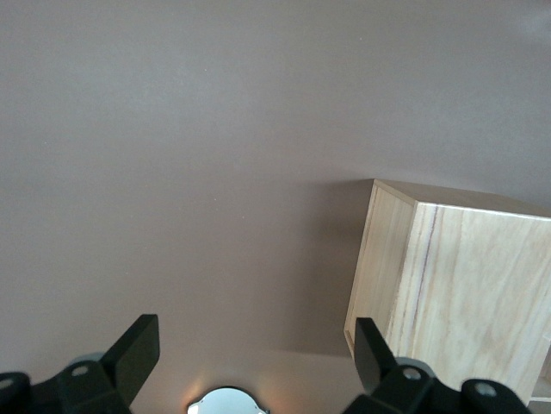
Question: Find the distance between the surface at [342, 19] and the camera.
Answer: Looking through the camera, the surface at [342, 19] is about 23.6in away.

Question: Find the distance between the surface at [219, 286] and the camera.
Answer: Looking through the camera, the surface at [219, 286] is about 28.3in away.

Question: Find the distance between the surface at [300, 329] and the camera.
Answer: Looking through the camera, the surface at [300, 329] is about 29.3in away.

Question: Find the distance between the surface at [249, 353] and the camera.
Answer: Looking through the camera, the surface at [249, 353] is about 29.8in away.

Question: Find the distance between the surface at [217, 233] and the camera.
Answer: Looking through the camera, the surface at [217, 233] is about 27.2in away.

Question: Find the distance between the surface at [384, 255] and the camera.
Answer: Looking through the camera, the surface at [384, 255] is about 22.2in away.

